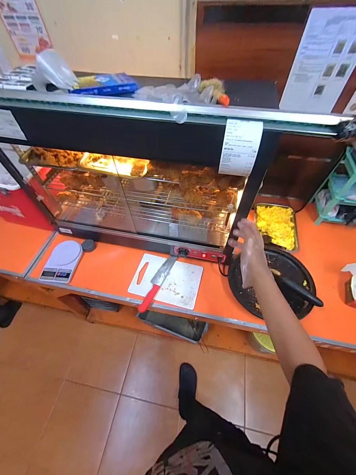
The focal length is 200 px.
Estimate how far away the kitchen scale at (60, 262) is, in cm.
96.2
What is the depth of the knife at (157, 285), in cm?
91.5
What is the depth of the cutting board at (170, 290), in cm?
92.3
